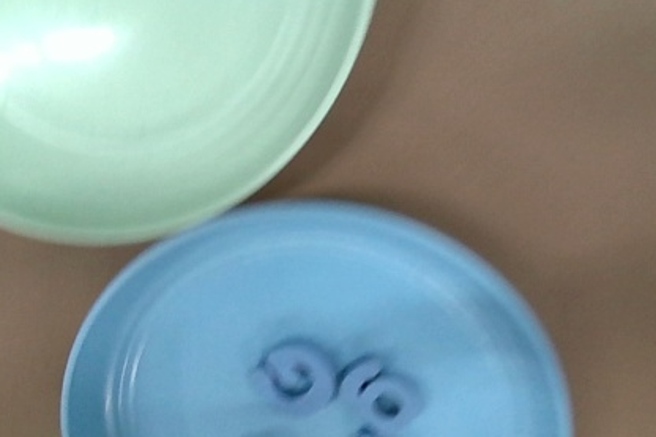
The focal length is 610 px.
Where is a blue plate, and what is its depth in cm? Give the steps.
Position in the image: (126, 357)
Edge pixels: (62, 421), (571, 421)
Apparent size = 571 - 62 = 509 px
Actual size: about 19.6 cm
Distance = focal length * actual size / apparent size = 610 * 19.6 / 509 = 23.5 cm
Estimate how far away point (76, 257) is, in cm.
25.2
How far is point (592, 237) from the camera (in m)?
0.233
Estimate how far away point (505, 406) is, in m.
0.242
